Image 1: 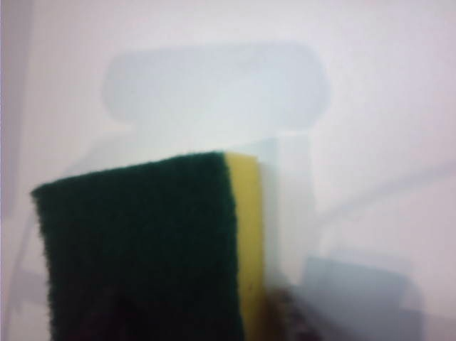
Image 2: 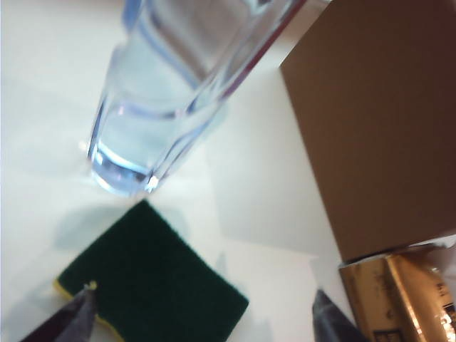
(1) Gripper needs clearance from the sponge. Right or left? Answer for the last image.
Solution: Right
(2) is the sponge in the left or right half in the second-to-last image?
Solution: Left
